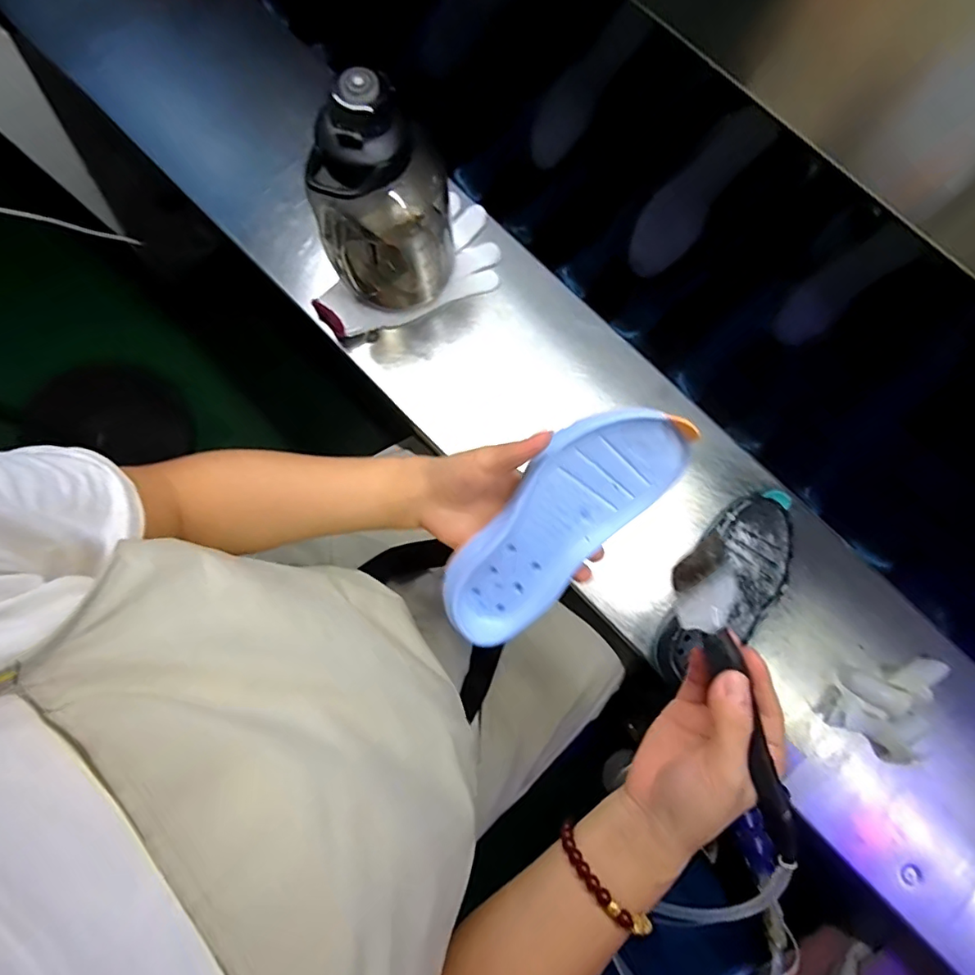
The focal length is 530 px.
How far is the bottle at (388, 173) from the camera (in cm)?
50.0
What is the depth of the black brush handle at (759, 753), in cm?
29.3
